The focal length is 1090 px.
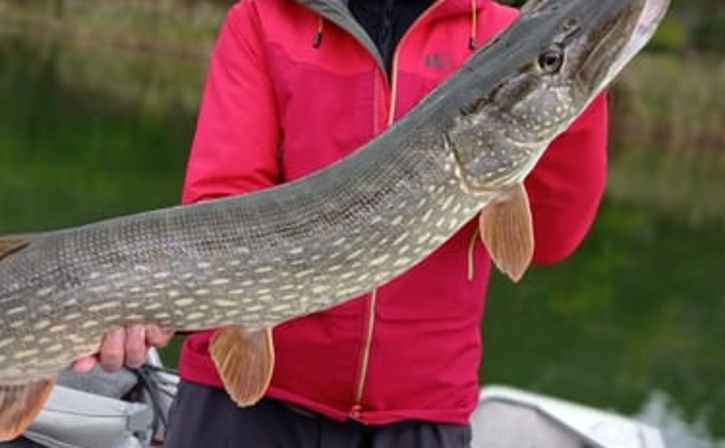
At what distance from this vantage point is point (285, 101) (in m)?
2.11

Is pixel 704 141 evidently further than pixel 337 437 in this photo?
Yes

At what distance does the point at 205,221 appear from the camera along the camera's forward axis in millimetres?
2003

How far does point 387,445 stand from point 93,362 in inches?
22.3

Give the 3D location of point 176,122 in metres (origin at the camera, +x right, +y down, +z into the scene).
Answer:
(-2.35, -1.28, 13.75)

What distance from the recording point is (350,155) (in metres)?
2.03

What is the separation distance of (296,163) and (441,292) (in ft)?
1.24

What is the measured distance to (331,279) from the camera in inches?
79.1

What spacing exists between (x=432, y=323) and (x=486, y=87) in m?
0.46

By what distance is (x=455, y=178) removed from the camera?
2037 millimetres

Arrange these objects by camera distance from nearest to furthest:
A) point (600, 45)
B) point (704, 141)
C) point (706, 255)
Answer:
point (600, 45)
point (706, 255)
point (704, 141)

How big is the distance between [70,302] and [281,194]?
42cm

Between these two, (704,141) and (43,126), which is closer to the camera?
(43,126)

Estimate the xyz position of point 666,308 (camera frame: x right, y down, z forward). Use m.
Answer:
(2.44, 0.67, 8.98)

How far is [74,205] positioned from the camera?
883 cm

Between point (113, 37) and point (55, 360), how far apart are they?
71.4 ft

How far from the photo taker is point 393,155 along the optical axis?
2011mm

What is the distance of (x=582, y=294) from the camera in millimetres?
8837

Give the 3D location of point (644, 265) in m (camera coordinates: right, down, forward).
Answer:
(2.57, 0.37, 10.13)

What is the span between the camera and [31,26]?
23753mm

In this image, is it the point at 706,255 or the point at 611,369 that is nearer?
the point at 611,369

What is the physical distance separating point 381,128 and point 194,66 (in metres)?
19.1

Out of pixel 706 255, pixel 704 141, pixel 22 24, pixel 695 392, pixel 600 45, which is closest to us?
pixel 600 45
